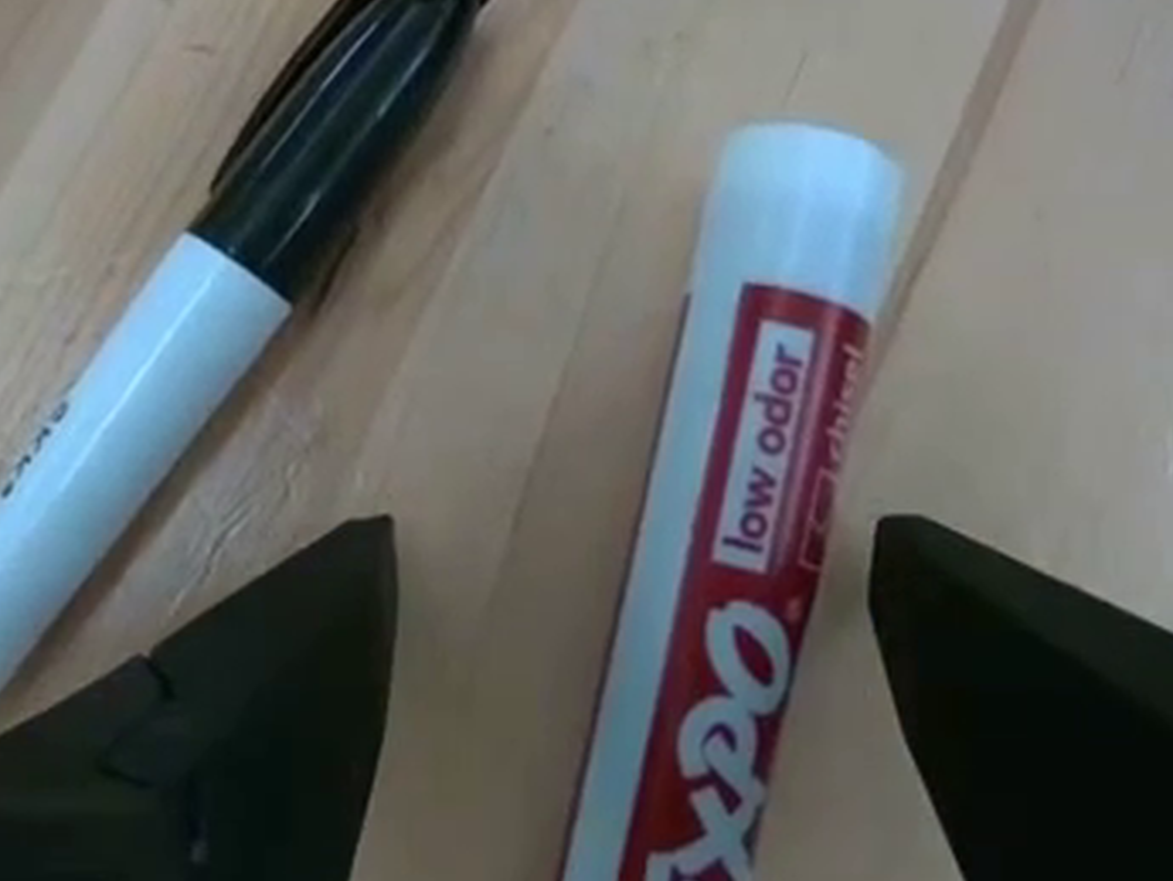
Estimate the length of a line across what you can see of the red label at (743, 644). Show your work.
Physical size: about 1.0 cm
Opposite edges: (672, 629), (795, 656)
Size in the image = sqrt((795 - 672)^2 + (656 - 629)^2) = 126 px
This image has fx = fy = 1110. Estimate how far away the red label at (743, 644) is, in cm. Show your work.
Distance = focal length * physical size / size in the image = 1110 * 1.0 / 126 = 8.8 cm
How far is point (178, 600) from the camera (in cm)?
10.1
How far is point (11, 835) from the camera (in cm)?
4.3
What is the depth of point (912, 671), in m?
0.098
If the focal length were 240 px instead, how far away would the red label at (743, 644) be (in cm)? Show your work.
Distance = focal length * physical size / size in the image = 240 * 1.0 / 126 = 1.9 cm
